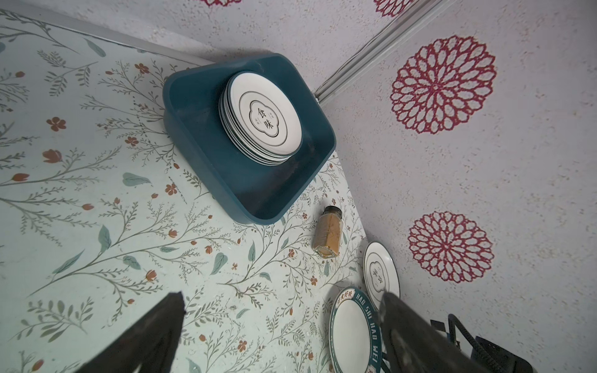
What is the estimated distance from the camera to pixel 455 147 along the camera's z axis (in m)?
0.505

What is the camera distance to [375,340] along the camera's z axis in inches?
18.80

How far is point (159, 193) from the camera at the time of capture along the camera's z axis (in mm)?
297

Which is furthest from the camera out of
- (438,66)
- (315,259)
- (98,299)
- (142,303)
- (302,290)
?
(438,66)

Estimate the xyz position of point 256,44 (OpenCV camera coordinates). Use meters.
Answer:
(-0.055, -0.304, 0.482)

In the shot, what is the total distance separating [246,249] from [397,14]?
25.44 inches

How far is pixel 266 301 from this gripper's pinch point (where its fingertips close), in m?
0.288

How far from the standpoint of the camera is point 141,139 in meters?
0.304

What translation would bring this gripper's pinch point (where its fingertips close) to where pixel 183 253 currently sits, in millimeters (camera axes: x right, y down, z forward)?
(-135, 39, 198)

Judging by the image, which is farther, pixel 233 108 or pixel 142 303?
pixel 233 108

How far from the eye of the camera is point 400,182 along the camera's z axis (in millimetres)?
600

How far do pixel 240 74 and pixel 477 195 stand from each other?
589mm

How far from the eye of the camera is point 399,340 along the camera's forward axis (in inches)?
3.14

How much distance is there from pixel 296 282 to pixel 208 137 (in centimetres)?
30.0

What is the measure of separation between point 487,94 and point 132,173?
70.2 centimetres

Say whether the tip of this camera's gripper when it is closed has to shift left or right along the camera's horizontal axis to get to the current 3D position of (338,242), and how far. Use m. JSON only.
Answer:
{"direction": "right", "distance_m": 0.124}

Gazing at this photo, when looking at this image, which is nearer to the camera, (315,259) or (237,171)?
(237,171)

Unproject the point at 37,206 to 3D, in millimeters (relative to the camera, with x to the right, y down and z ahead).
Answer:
(-256, 21, 218)

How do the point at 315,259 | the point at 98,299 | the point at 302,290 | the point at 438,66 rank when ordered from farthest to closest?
the point at 438,66 > the point at 315,259 > the point at 302,290 > the point at 98,299

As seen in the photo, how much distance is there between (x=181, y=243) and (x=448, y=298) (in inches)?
26.19

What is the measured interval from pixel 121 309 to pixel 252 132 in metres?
0.292

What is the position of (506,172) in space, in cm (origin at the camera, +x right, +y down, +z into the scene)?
(48.9, -2.7, 45.0)

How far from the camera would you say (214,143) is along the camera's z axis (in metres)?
0.372

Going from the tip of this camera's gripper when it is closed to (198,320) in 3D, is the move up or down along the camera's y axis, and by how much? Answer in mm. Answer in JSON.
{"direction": "down", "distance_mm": 119}

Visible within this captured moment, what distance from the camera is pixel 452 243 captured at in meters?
0.528

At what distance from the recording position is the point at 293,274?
0.400 meters

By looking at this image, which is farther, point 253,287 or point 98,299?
point 253,287
